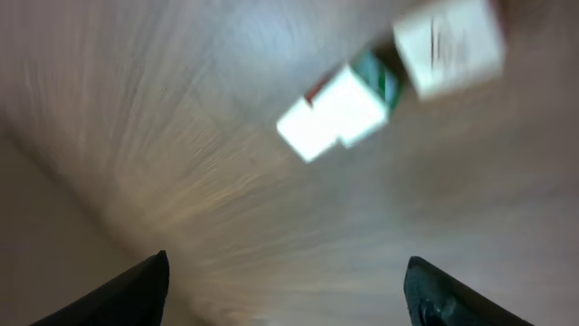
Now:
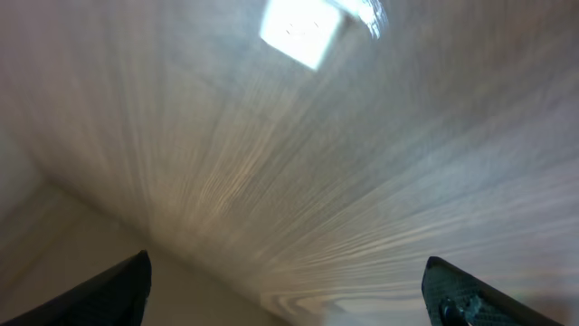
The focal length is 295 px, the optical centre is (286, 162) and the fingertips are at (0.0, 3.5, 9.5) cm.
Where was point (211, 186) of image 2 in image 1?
[182, 198]
